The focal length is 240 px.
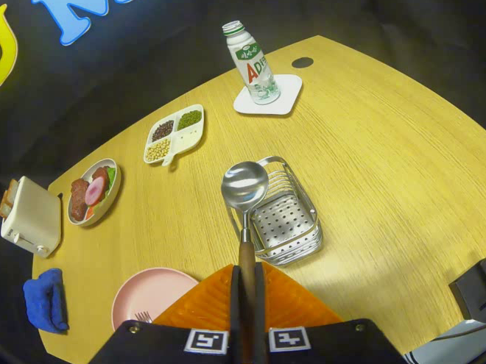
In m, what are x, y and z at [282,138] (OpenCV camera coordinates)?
(0.066, -0.085, 0.397)

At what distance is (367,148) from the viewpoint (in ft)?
1.020

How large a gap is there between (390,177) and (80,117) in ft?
2.778

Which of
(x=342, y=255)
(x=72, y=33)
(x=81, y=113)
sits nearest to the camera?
(x=342, y=255)

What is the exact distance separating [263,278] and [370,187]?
0.222 meters

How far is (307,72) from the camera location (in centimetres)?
48.3

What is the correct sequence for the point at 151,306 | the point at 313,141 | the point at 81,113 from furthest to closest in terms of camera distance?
the point at 81,113 → the point at 313,141 → the point at 151,306

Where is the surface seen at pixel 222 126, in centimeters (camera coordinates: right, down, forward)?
(-4.4, -13.3, 49.0)

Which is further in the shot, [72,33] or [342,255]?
[72,33]

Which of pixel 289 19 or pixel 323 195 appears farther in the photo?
pixel 289 19

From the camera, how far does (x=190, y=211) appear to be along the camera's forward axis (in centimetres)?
38.5

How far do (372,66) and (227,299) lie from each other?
1.776 feet

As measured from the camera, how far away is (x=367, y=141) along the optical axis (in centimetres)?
31.9

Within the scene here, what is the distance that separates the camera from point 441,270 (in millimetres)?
171

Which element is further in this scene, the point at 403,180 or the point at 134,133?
the point at 134,133

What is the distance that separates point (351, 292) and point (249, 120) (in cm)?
38.8

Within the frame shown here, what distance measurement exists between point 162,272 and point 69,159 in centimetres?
73.5

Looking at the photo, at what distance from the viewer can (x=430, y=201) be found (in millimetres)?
226

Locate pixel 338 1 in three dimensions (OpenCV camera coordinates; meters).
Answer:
(0.277, -0.602, 0.468)

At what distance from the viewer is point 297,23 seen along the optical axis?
0.569 m

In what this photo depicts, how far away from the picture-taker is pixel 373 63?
410 mm

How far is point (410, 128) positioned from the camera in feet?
0.962

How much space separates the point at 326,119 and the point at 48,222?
0.716 meters
